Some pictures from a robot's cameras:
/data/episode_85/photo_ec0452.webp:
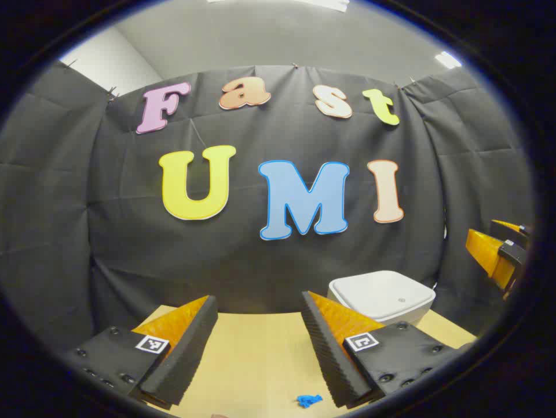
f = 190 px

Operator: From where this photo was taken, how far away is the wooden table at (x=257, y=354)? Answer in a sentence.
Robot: The range from the camera to the wooden table at (x=257, y=354) is 34 centimetres.
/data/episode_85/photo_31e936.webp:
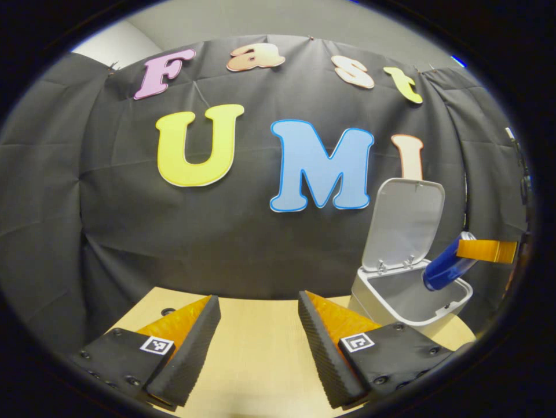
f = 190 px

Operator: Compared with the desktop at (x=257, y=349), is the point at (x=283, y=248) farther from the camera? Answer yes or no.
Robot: Yes.
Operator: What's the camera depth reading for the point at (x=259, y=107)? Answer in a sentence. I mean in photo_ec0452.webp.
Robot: The point at (x=259, y=107) has a depth from the camera of 57 centimetres.
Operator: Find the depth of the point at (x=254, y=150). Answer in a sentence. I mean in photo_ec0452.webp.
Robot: Seen from the camera, the point at (x=254, y=150) lies at a depth of 56 centimetres.
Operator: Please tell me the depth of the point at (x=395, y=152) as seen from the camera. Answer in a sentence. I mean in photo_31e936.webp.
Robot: The camera depth at the point at (x=395, y=152) is 61 centimetres.
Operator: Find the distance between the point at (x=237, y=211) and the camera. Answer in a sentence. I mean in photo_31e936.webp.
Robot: From the look of it, the point at (x=237, y=211) is 59 centimetres from the camera.
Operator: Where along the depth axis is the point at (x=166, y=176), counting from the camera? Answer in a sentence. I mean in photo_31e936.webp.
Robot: The distance from the camera to the point at (x=166, y=176) is 55 centimetres.
